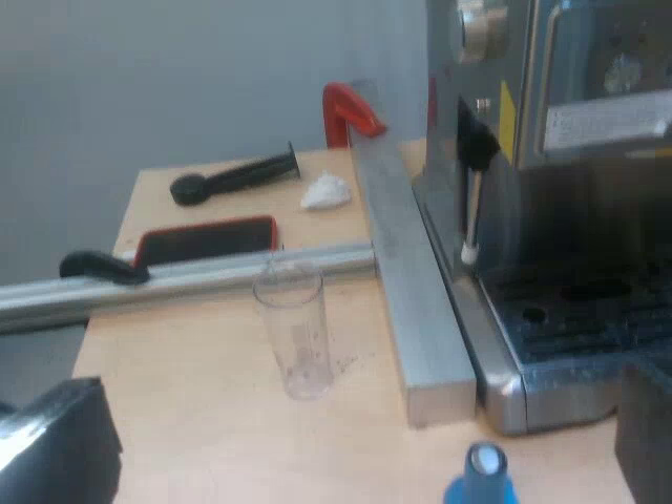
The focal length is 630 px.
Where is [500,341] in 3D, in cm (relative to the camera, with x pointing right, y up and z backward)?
(11.7, -5.5, -47.8)

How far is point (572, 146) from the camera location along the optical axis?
342 mm

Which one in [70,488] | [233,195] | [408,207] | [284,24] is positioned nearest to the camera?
[70,488]

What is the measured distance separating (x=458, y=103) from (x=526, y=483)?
10.80 inches

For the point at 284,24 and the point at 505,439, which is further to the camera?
the point at 284,24

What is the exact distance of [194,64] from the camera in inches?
34.45

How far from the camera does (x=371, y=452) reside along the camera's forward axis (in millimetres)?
476

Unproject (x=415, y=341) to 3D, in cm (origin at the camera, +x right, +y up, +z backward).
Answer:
(5.4, -5.7, -49.0)

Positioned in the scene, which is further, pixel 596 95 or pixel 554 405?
pixel 554 405

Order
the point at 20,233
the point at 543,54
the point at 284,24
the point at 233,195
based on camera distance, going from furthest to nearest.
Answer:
the point at 20,233 > the point at 284,24 > the point at 233,195 > the point at 543,54

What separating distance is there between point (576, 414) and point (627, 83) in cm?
24.0

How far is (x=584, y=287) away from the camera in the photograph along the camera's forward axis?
20.25 inches

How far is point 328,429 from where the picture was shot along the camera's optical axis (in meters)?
0.495

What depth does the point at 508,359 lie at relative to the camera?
0.464 meters

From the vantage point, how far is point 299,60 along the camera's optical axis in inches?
34.73

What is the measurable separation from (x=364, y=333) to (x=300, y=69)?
1.538 ft

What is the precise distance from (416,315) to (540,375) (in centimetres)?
10.8

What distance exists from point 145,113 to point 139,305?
39.4 cm

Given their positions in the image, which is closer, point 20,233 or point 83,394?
point 83,394

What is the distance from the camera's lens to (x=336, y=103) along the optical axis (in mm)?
803

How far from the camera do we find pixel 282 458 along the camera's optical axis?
18.86 inches

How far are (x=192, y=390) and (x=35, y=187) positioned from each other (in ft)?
1.955

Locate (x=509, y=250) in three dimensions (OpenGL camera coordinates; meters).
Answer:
(0.137, 0.015, -0.528)
